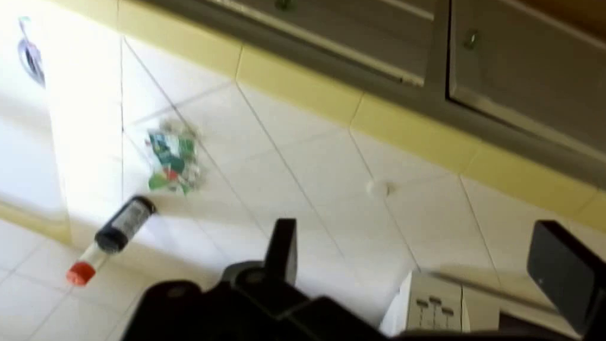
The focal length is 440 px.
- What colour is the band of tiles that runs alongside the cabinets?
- The band of tiles is pale yellow.
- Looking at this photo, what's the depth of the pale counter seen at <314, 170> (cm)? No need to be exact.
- 61cm
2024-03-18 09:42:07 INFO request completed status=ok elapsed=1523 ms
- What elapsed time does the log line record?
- The log line records an elapsed time of 1523 ms.
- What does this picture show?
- It shows a tilted view of a tiled kitchen counter with a few items on it, seen past the black parts of a gripper.
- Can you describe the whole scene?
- A tilted view shows a white tiled surface with a yellow tile edge, next to cabinets with small round knobs. A dark bottle-like item with a red end and a crumpled green and white packet rest on the tiles, and part of a white appliance is at the bottom. Black gripper parts cover some of the lower edge.
